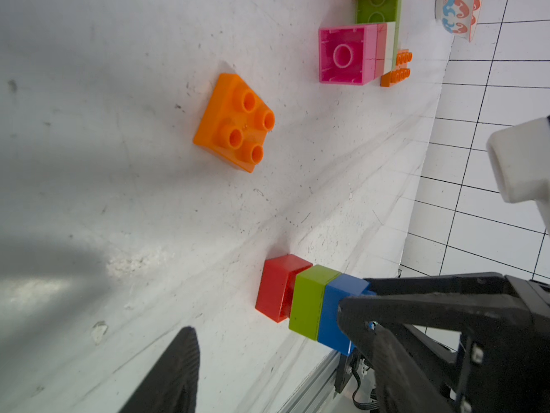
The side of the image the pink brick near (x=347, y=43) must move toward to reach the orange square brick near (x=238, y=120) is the left.
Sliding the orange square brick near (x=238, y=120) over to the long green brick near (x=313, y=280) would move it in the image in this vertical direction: down.
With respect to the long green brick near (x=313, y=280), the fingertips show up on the left side of the frame.
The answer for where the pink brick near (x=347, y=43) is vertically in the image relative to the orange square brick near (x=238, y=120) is up.
